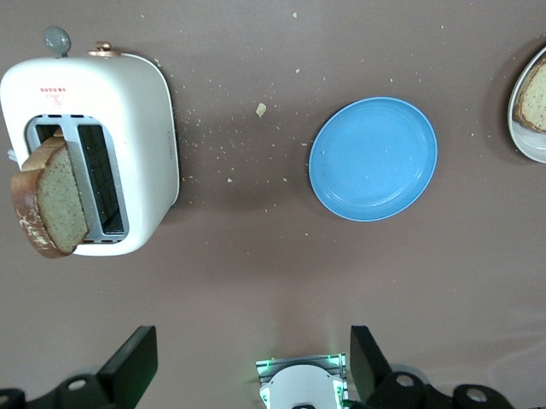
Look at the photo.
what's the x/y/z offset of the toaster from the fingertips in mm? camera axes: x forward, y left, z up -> [159, 158, 171]
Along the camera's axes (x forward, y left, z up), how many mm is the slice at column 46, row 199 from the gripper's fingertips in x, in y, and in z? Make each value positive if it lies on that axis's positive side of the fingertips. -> [140, 203, 70]
